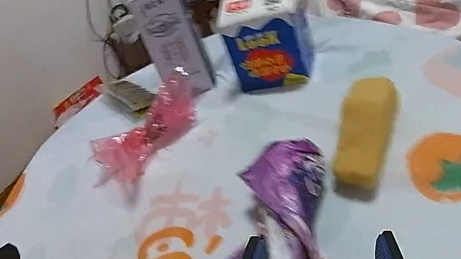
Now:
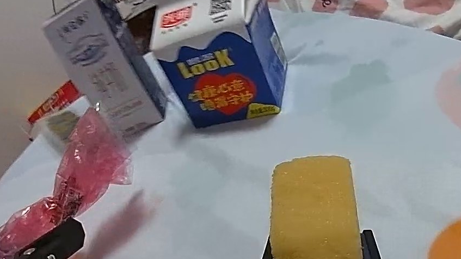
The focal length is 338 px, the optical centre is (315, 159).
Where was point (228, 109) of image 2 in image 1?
[270, 77]
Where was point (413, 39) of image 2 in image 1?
[411, 36]
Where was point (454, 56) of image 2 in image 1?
[440, 46]
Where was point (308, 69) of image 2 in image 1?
[331, 55]
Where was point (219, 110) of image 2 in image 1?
[263, 77]
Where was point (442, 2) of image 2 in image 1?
[449, 19]
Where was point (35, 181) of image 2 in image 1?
[96, 132]
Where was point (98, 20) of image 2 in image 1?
[174, 3]
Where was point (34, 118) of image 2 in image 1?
[61, 109]
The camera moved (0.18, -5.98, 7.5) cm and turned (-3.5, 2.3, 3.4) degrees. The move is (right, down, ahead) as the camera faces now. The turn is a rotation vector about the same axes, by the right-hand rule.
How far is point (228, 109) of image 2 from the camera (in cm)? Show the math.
Match in image 1: (270, 77)
Lens distortion: small
Without the rotation = (270, 77) rotated by (3.5, -2.3, -3.4) degrees = (250, 57)
Shift in y = 57 - 109 = -52 px
Pixels from centre = 57 - 159 = -102 px
Depth = (focal length · move down - pixels from centre · move ahead) / shift = (338 · (-5.98) - (-102) · 7.5) / (-52) = (-2021.24 - (-765)) / (-52) = -1256.24 / (-52) = 24.2 cm
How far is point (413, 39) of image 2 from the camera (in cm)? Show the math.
Match in image 1: (411, 36)
Lens distortion: too large to triangulate
Depth ≈ 24.9 cm
